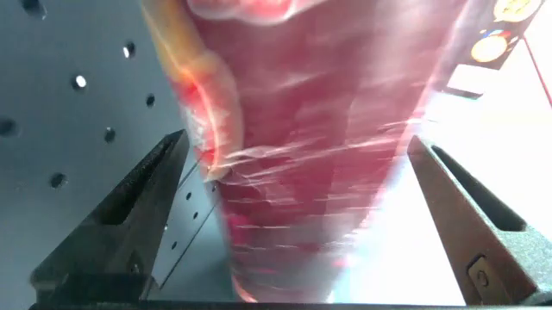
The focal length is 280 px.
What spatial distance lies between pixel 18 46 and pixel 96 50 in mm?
28

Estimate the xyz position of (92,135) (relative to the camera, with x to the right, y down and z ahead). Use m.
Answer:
(-0.085, -0.011, 0.129)

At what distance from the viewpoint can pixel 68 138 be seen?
0.393 ft

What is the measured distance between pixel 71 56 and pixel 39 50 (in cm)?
1.1

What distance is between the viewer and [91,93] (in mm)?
124

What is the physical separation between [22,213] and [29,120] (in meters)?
0.037

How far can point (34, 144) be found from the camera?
108 millimetres

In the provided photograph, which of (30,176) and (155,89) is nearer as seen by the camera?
(30,176)

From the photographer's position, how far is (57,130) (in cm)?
11.5

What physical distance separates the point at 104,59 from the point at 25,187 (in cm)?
6.2

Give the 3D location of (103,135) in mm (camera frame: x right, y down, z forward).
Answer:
(-83, -11, 133)

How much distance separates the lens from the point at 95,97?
0.414ft

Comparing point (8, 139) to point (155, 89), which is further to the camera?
point (155, 89)

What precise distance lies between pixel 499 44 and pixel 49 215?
15.78 inches

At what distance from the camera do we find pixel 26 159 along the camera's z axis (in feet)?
0.352

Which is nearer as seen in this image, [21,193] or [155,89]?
[21,193]

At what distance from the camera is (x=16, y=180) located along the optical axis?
0.106 m

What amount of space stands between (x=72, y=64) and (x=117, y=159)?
48mm

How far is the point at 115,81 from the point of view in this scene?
13.3 cm

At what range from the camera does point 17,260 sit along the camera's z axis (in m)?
0.113

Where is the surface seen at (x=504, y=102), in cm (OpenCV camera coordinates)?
(28.7, -7.0, 35.2)
